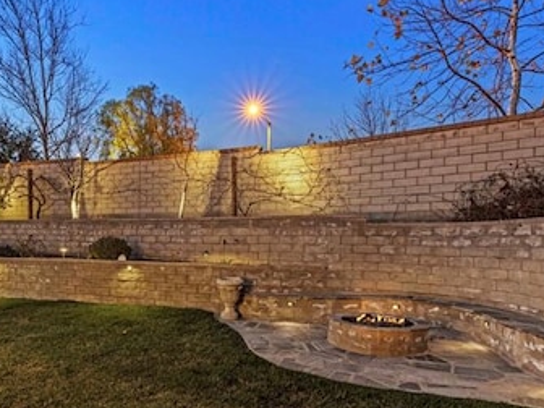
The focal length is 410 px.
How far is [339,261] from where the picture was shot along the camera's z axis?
7.31 metres

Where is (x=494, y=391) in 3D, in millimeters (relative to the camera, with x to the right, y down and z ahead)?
(1827, 1615, 3832)

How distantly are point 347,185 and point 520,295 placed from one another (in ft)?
11.8

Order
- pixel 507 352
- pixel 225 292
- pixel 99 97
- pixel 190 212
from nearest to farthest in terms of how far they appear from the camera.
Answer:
pixel 507 352 < pixel 225 292 < pixel 190 212 < pixel 99 97

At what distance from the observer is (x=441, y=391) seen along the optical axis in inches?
150

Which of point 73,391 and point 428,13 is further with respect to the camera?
point 428,13

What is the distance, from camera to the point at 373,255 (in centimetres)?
713

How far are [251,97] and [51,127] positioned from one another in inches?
296

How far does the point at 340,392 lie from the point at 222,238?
4724 millimetres

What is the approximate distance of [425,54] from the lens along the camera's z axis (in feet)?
37.0

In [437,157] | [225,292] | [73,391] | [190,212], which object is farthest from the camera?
[190,212]

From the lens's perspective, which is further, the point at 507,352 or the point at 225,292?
the point at 225,292

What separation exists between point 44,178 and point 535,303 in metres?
10.8

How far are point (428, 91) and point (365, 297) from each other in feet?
22.1

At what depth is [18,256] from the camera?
8691 mm

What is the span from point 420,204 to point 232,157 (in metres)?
3.83

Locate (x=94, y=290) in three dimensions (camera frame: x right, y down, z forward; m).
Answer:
(-3.57, 1.73, 7.63)

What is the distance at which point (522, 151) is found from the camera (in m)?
7.72

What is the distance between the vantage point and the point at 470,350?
5.05 meters

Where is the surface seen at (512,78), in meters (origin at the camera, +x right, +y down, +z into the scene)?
(5.15, -2.70, 11.10)

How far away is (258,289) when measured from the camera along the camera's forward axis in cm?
697

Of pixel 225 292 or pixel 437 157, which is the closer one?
pixel 225 292

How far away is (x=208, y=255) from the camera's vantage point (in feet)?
26.4
